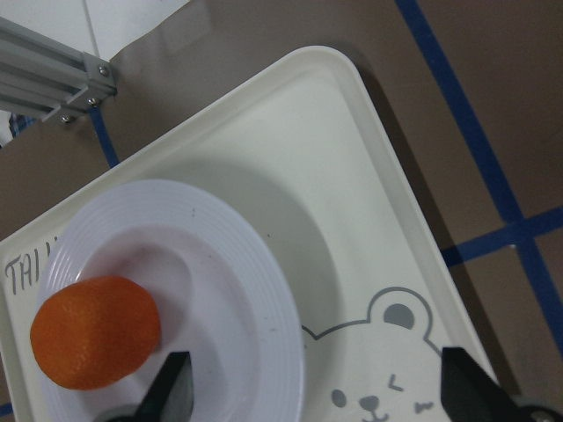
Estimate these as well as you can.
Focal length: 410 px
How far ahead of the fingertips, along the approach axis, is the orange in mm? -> 80
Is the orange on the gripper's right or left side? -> left
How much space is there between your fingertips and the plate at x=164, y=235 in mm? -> 157
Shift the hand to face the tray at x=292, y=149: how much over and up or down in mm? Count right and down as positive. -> (-6, -86)
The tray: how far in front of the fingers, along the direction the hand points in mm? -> 113
